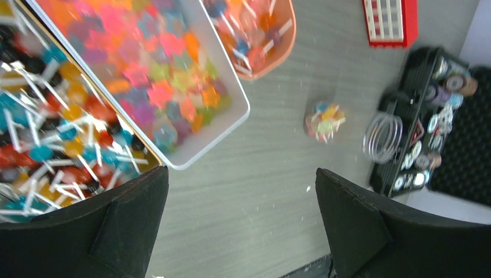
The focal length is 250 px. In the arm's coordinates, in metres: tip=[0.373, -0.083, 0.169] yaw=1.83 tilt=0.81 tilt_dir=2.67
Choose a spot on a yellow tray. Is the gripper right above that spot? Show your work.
Yellow tray: at (52, 134)
Where the gripper would land: (168, 126)
Offset right in the picture ≈ -0.094 m
Offset up in the picture ≈ 0.006 m (measured in the arm's xy plane; from this camera angle, the point appears below the landing spot)
Picture right, in the arm's axes = (cos(yaw), sin(yaw)) = (cos(1.83), sin(1.83)) = (-0.256, 0.967)
Picture up, in the arm's axes = (-sin(yaw), cos(yaw)) = (-0.967, -0.256)
Move = offset right × picture right + offset up × picture up = -0.094 × (-0.256, 0.967) + 0.006 × (-0.967, -0.256) = (0.018, -0.092) m
New position = tip + move = (0.373, -0.083) + (0.018, -0.092) = (0.391, -0.175) m
Length of the move = √(0.018² + (-0.092)²) = 0.094 m
Lined up (within 0.02 m)? 0.094 ≥ 0.02, so no
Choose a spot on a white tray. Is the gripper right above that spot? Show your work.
White tray: at (156, 75)
Where the gripper would land: (168, 126)
Offset right in the picture ≈ -0.006 m
Offset up in the picture ≈ 0.050 m
Picture right, in the arm's axes = (cos(yaw), sin(yaw)) = (cos(1.83), sin(1.83)) = (-0.256, 0.967)
Picture up, in the arm's axes = (-sin(yaw), cos(yaw)) = (-0.967, -0.256)
Move = offset right × picture right + offset up × picture up = -0.006 × (-0.256, 0.967) + 0.050 × (-0.967, -0.256) = (-0.047, -0.019) m
New position = tip + move = (0.373, -0.083) + (-0.047, -0.019) = (0.326, -0.102) m
Length of the move = √((-0.047)² + (-0.019)²) = 0.051 m
Lined up (within 0.02 m)? 0.051 ≥ 0.02, so no
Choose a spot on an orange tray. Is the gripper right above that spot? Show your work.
Orange tray: at (255, 35)
Where the gripper would land: (168, 126)
Offset right in the picture ≈ 0.106 m
Offset up in the picture ≈ 0.092 m
Picture right, in the arm's axes = (cos(yaw), sin(yaw)) = (cos(1.83), sin(1.83)) = (-0.256, 0.967)
Picture up, in the arm's axes = (-sin(yaw), cos(yaw)) = (-0.967, -0.256)
Move = offset right × picture right + offset up × picture up = 0.106 × (-0.256, 0.967) + 0.092 × (-0.967, -0.256) = (-0.116, 0.079) m
New position = tip + move = (0.373, -0.083) + (-0.116, 0.079) = (0.257, -0.004) m
Length of the move = √((-0.116)² + 0.079²) = 0.140 m
Lined up (within 0.02 m)? 0.140 ≥ 0.02, so no
